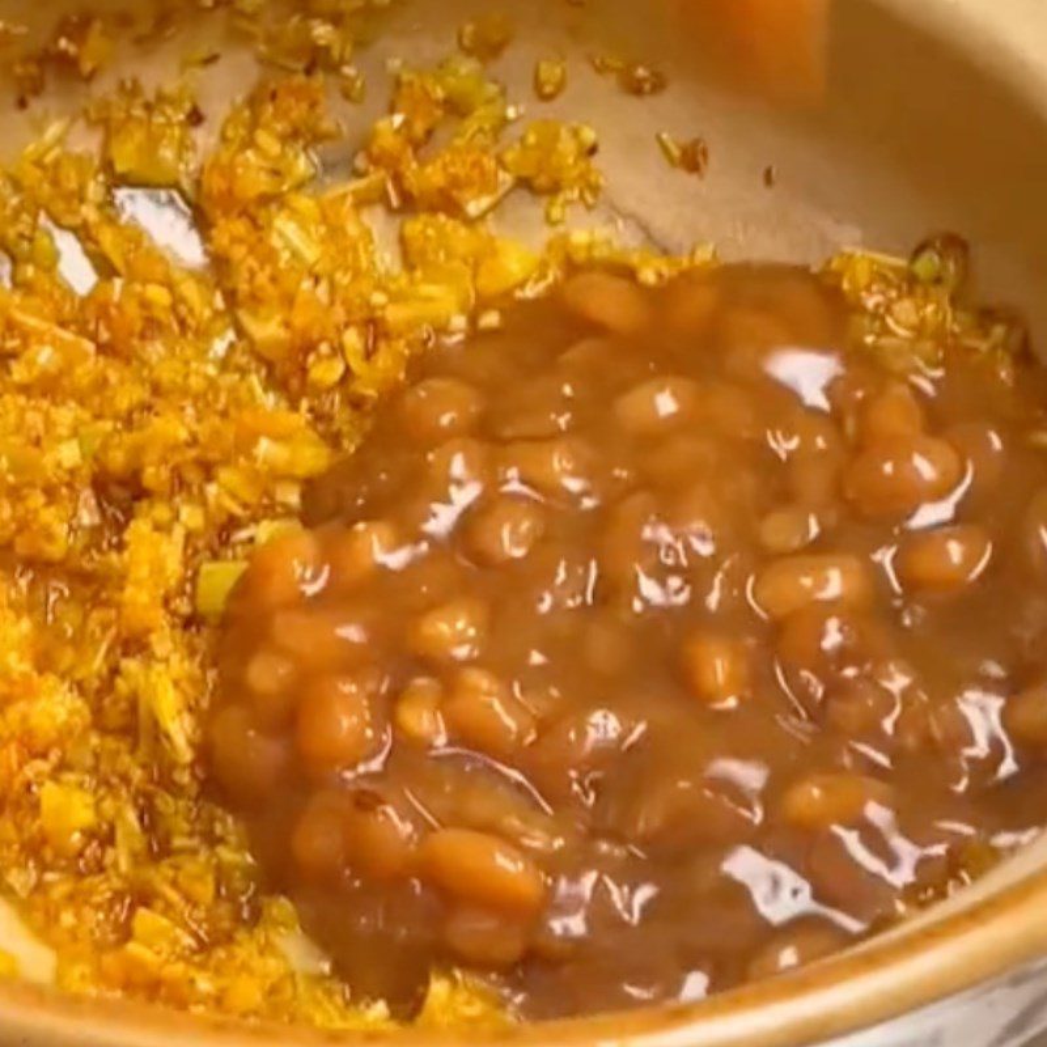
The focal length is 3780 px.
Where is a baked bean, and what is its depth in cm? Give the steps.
Position in the image: (482, 870)
Opposite edges: (420, 846), (545, 898)
Apparent span = sqrt((545 - 420)^2 + (898 - 846)^2) = 135 px
True span ≈ 1.2 cm
Depth = focal length * true span / apparent span = 3780 * 1.2 / 135 = 33.6 cm
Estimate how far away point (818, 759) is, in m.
0.361
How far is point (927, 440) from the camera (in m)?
0.376
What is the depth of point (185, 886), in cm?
36.6
